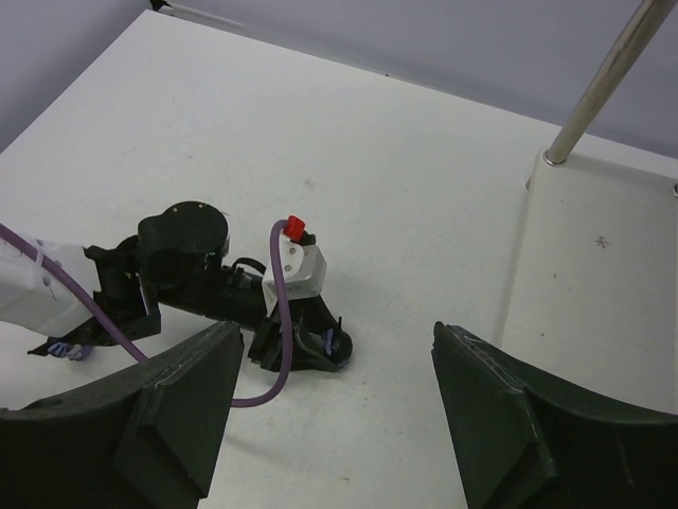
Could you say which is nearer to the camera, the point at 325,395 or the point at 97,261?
the point at 97,261

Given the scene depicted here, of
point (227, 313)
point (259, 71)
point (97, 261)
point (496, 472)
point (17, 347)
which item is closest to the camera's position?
point (496, 472)

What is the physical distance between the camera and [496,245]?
562mm

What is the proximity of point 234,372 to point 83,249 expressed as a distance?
0.898 feet

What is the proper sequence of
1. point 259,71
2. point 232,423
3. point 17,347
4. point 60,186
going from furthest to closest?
point 259,71 > point 60,186 > point 17,347 > point 232,423

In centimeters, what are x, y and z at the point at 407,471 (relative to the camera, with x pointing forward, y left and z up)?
(44.0, -7.5, -23.1)

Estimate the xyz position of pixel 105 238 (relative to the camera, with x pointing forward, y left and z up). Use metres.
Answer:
(0.579, 0.324, 0.021)

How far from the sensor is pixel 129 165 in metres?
0.638

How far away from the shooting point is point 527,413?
73mm

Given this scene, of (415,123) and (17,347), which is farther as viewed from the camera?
(415,123)

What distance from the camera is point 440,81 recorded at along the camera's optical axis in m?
0.723

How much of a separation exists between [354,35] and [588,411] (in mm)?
775

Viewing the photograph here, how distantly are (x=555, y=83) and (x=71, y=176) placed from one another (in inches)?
29.70

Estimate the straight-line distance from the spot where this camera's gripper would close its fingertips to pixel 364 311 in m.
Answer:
0.380

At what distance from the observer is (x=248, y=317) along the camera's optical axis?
404 millimetres

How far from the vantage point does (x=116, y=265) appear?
367 mm

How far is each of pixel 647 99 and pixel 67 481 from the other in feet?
2.512

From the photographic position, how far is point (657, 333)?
1.435ft

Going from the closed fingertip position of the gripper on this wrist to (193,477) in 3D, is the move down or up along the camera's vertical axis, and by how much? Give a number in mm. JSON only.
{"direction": "down", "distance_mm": 36}

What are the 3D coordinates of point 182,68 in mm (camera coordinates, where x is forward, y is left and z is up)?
(738, 275, 329)

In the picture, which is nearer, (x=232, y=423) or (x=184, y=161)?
(x=232, y=423)

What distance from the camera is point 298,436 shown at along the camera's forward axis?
458mm

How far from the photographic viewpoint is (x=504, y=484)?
8.3cm

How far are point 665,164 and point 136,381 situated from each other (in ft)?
2.517

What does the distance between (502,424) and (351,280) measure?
459 mm

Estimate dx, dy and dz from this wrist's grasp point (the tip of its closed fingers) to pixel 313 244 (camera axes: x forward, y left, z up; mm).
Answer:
(220, 18, 26)

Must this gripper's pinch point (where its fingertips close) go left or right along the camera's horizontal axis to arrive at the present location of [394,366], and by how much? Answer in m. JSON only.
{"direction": "right", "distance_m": 0.071}
